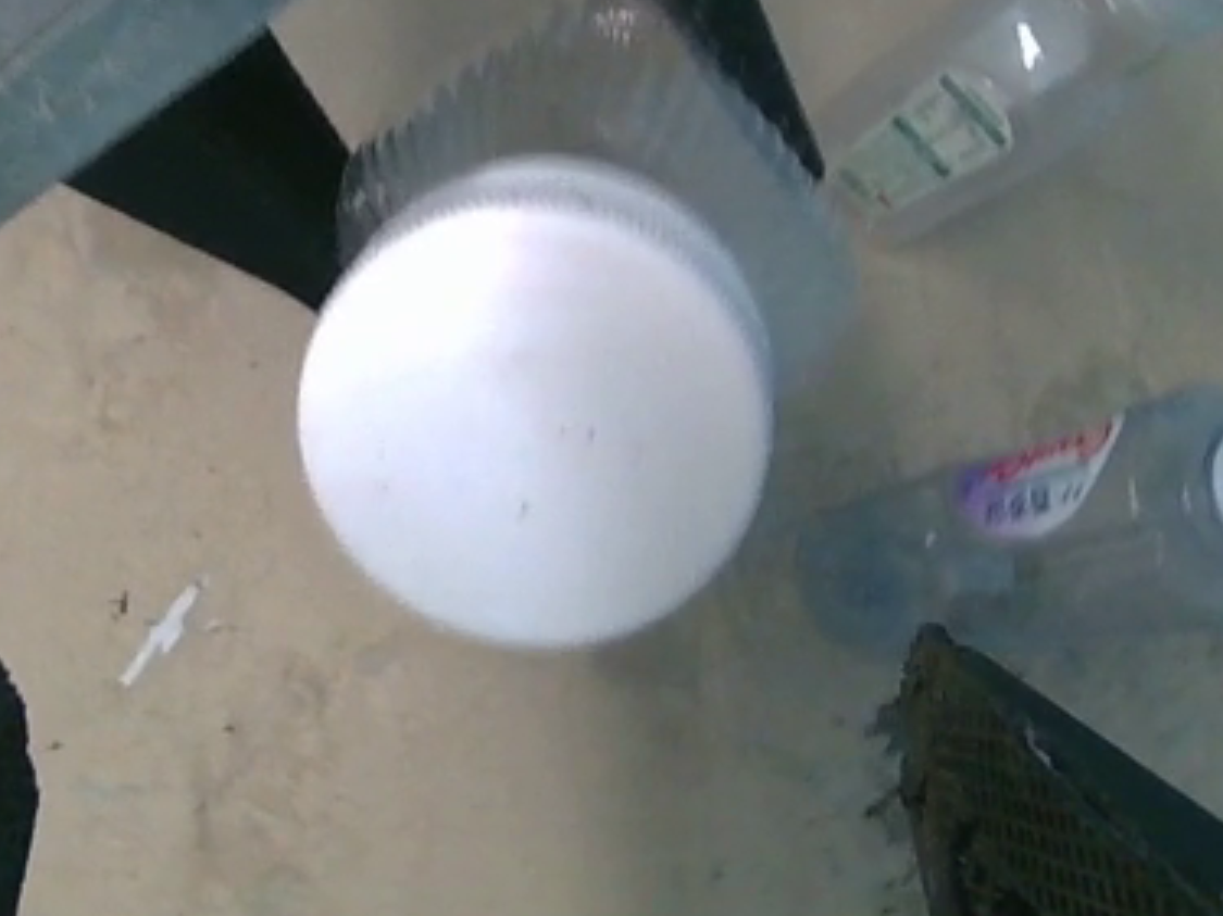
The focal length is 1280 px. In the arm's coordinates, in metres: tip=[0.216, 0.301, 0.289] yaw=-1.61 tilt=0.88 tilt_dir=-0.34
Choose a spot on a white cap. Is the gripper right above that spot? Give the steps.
White cap: pixel (533, 386)
Where the gripper would land: (122, 727)
Gap right in the image ≈ 0.004 m
Gap up in the image ≈ 0.024 m
Image right, in the arm's axes = (cos(yaw), sin(yaw)) = (cos(-1.61), sin(-1.61)) = (-0.039, -0.999)
Image up, in the arm's axes = (-sin(yaw), cos(yaw)) = (0.999, -0.039)
Move = gap right · image right + gap up · image up = 0.004 · (-0.039, -0.999) + 0.024 · (0.999, -0.039) = (0.024, -0.005) m
New position = tip + move = (0.216, 0.301) + (0.024, -0.005) = (0.240, 0.296) m
Length of the move = √(0.024² + (-0.005)²) = 0.025 m
Lined up (within 0.02 m)? 0.025 ≥ 0.02, so no
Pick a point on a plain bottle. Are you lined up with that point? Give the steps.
Plain bottle: pixel (1019, 73)
Where the gripper would land: (122, 727)
Gap right in the image ≈ 0.242 m
Gap up in the image ≈ 0.187 m
Image right, in the arm's axes = (cos(yaw), sin(yaw)) = (cos(-1.61), sin(-1.61)) = (-0.039, -0.999)
Image up, in the arm's axes = (-sin(yaw), cos(yaw)) = (0.999, -0.039)
Move = gap right · image right + gap up · image up = 0.242 · (-0.039, -0.999) + 0.187 · (0.999, -0.039) = (0.177, -0.249) m
New position = tip + move = (0.216, 0.301) + (0.177, -0.249) = (0.393, 0.052) m
Length of the move = √(0.177² + (-0.249)²) = 0.305 m
Lined up (within 0.02 m)? 0.305 ≥ 0.02, so no
